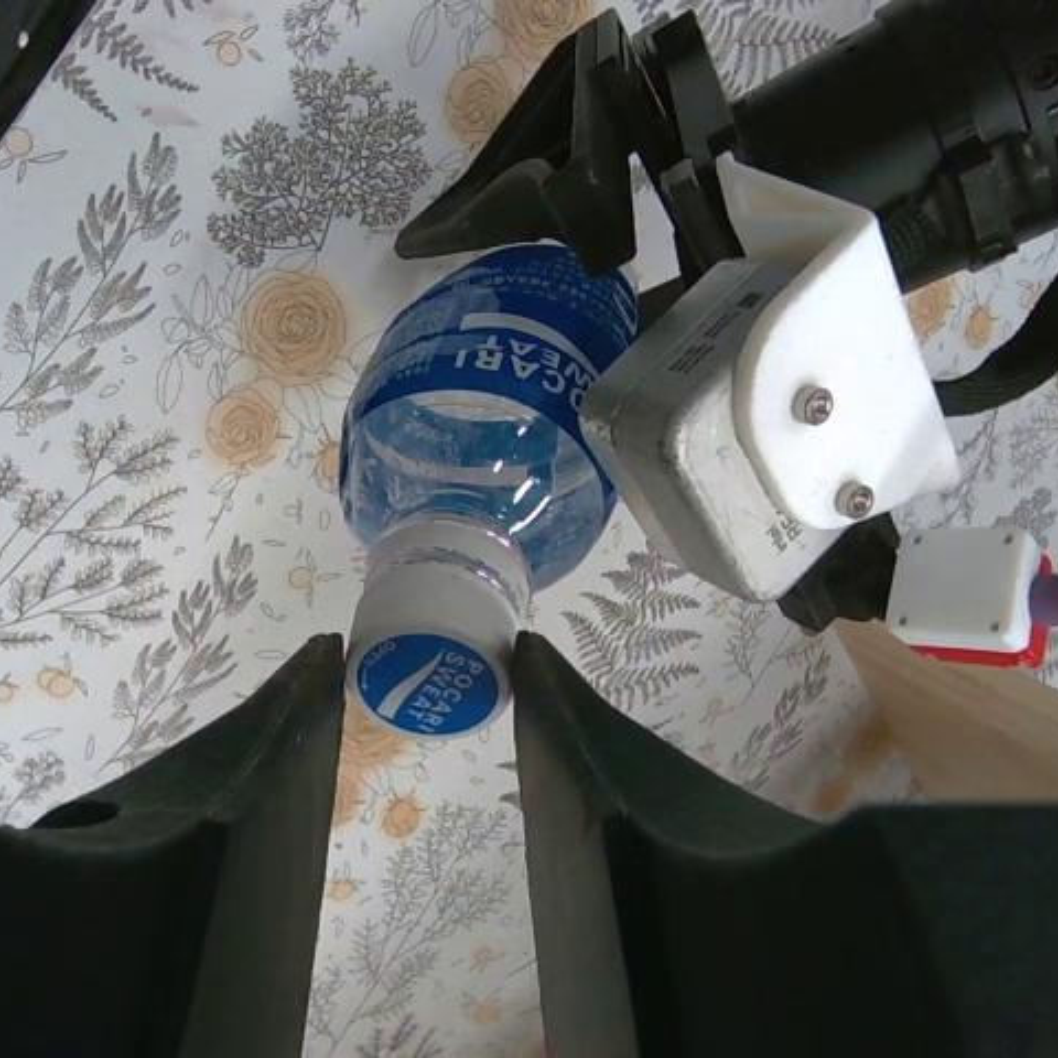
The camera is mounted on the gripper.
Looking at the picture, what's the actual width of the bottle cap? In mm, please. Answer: 26 mm.
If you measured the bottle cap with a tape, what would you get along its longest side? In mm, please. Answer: 37 mm.
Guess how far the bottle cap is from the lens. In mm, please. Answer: 137 mm.
